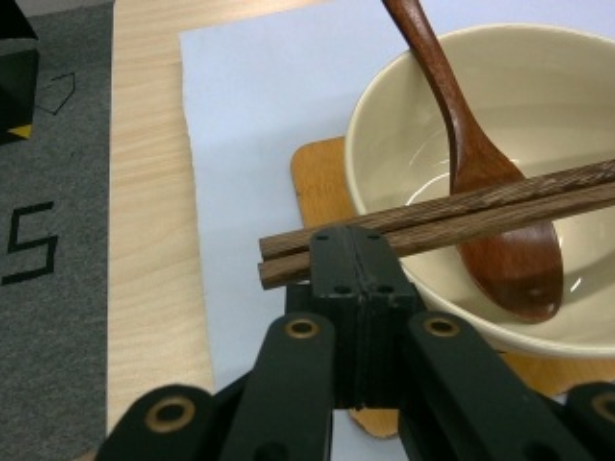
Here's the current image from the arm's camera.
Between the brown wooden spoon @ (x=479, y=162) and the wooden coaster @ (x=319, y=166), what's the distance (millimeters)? 82 mm.
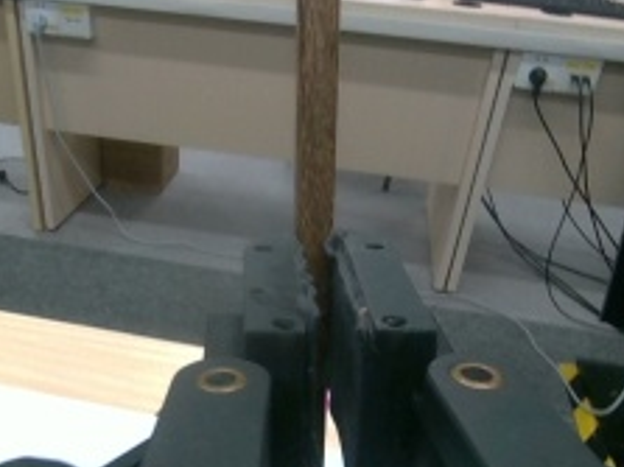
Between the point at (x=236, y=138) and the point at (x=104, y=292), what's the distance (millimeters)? 540 mm.
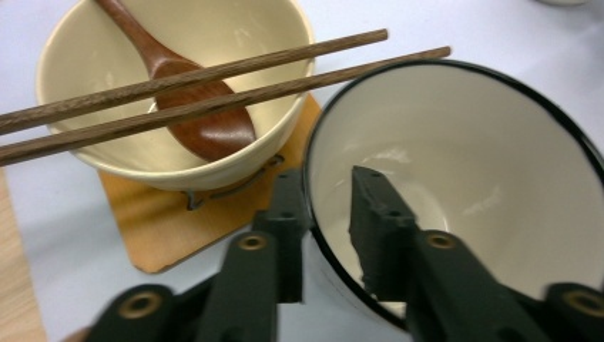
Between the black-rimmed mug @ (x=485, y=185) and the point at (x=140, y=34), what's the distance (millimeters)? 183 mm.
